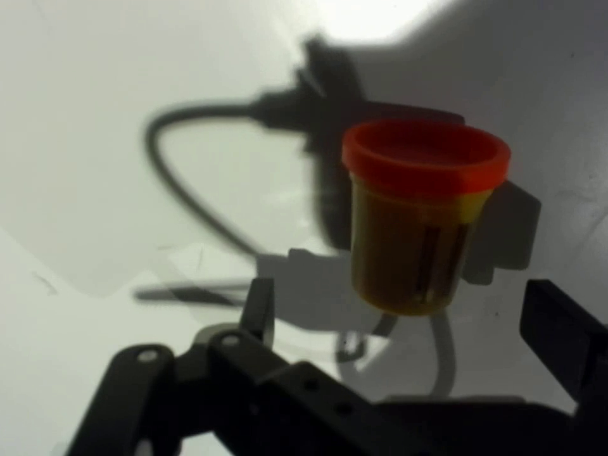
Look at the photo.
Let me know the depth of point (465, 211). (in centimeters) 13.2 cm.
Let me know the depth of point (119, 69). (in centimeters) 18.2 cm.
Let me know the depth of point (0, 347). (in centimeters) 24.8 cm.
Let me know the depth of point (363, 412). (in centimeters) 8.3 cm.
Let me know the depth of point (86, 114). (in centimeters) 19.1 cm.
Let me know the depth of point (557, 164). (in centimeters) 16.4 cm.
